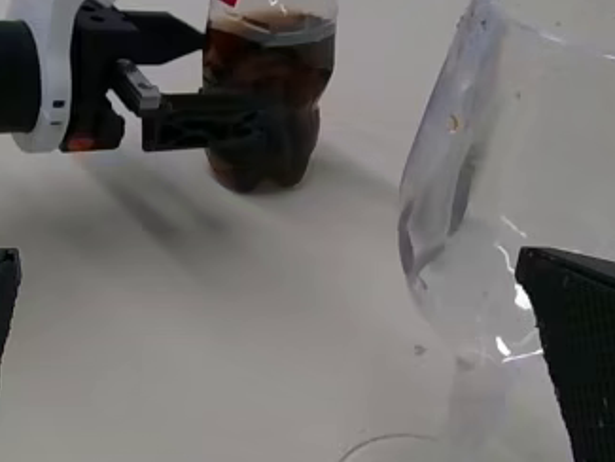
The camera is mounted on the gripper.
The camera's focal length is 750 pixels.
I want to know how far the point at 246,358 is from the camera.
The point at 246,358 sits 30.7 cm from the camera.
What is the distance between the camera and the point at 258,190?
Along the camera's viewing axis, the point at 258,190 is 40.4 cm out.
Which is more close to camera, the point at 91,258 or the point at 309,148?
For the point at 91,258 versus the point at 309,148, closer to the camera is the point at 91,258.
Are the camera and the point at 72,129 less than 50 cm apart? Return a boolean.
True
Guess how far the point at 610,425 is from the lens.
In this image, the depth of the point at 610,425 is roughly 8.8 cm.
